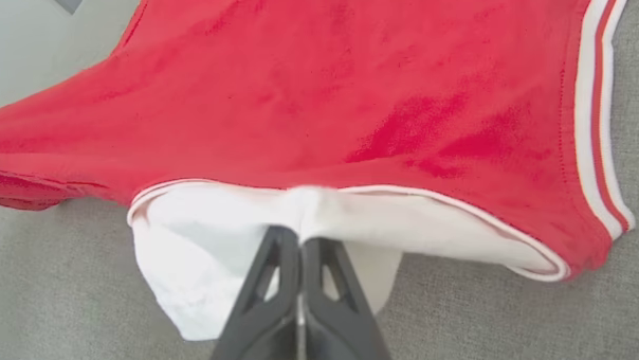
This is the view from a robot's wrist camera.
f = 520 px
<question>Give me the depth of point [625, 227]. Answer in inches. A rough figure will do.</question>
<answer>around 7 inches</answer>
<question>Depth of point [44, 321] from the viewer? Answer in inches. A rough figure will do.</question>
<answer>around 15 inches</answer>
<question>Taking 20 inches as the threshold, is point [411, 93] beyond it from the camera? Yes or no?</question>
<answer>no</answer>
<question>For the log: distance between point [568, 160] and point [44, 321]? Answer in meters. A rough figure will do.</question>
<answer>around 0.37 meters</answer>
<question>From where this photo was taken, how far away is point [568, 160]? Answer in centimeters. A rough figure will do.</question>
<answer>around 20 centimeters</answer>
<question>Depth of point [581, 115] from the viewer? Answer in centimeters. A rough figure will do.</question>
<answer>around 21 centimeters</answer>
